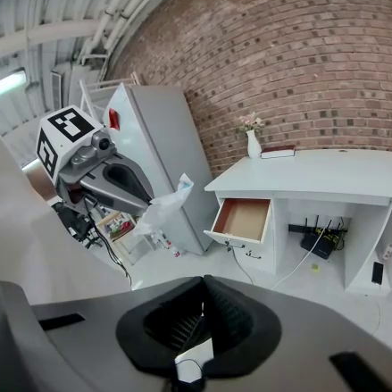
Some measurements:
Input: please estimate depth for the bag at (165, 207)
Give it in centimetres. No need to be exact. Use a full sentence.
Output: Relative to the camera, the bag at (165, 207) sits at a depth of 19 cm.
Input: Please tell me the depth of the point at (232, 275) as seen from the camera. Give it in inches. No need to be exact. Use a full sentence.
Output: In this image, the depth of the point at (232, 275) is roughly 44 in.
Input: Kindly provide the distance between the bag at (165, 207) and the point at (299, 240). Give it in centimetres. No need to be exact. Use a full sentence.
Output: As the crow flies, the bag at (165, 207) to the point at (299, 240) is 152 cm.
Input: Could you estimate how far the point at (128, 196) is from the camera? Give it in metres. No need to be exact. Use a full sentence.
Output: The camera is separated from the point at (128, 196) by 0.17 m.
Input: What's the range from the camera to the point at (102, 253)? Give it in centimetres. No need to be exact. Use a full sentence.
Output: Looking through the camera, the point at (102, 253) is about 245 cm away.
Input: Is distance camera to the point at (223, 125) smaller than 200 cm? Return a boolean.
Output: True
